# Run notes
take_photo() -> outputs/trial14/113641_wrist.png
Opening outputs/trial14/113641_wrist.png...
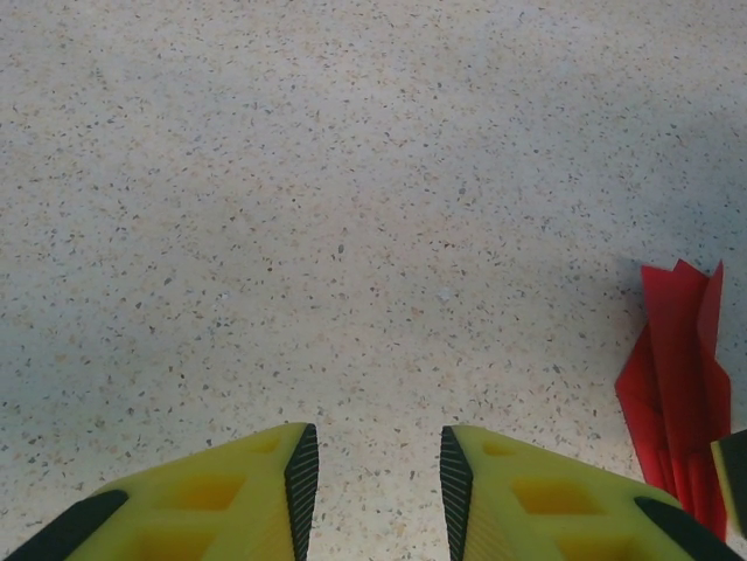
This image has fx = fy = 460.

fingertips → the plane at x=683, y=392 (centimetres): 22.7
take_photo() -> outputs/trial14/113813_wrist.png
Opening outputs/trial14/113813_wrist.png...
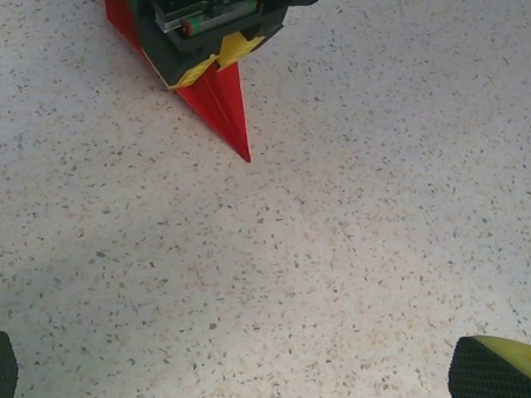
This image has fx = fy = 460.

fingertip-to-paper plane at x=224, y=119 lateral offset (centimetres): left: 0.7
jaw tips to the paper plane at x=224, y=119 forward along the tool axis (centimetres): 22.7
